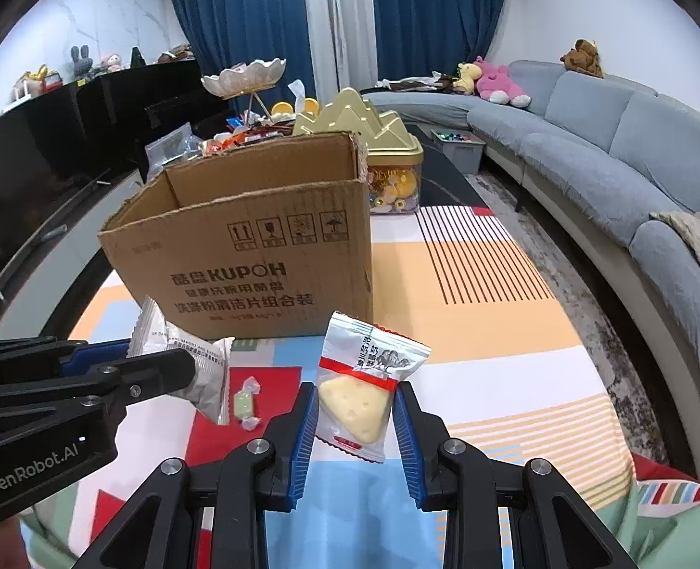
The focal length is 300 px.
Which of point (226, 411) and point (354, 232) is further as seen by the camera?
point (354, 232)

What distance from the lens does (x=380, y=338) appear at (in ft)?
0.38

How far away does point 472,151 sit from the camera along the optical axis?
1.47 m

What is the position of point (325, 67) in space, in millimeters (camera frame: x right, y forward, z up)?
(-208, 2009, 1838)

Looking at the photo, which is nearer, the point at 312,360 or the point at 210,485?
the point at 210,485

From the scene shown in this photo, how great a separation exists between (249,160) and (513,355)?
33.4cm

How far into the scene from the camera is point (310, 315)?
25.3cm

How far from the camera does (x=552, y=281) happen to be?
85.5 centimetres

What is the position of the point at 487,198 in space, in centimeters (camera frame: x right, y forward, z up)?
(68.0, 133.3, 44.2)

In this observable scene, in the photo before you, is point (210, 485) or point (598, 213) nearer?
point (210, 485)

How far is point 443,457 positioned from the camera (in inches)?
2.71

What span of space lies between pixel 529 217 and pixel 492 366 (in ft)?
4.11

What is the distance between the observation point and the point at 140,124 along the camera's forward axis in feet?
3.93

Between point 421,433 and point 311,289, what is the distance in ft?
0.54

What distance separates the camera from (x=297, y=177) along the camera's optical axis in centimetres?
31.2

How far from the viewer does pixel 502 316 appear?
0.902ft

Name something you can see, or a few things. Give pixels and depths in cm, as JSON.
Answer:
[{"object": "yellow cheese-shaped wedge", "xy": [356, 398], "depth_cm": 11.2}, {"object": "small pale-green twist-wrapped sweet", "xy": [248, 403], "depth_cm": 21.6}]

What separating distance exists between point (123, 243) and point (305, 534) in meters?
0.26
